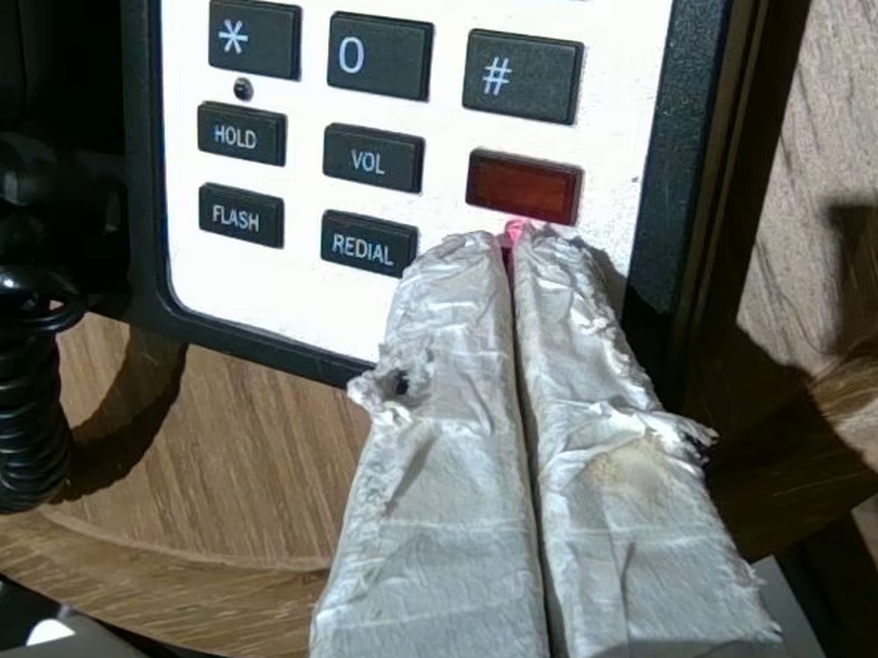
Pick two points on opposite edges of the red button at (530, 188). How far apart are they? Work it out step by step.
True size ≈ 1.5 cm
Edge pixels: (469, 177), (578, 197)
Apparent size = √((578 - 469)² + (197 - 177)²) = 111 px
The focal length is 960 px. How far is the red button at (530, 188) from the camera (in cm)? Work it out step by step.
Distance = focal length × true size / apparent size = 960 × 1.5 / 111 = 13.0 cm
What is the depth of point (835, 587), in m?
0.737
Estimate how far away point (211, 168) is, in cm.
14.9
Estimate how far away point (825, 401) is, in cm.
14.4
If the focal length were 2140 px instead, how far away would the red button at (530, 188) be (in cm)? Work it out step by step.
Distance = focal length × true size / apparent size = 2140 × 1.5 / 111 = 28.9 cm
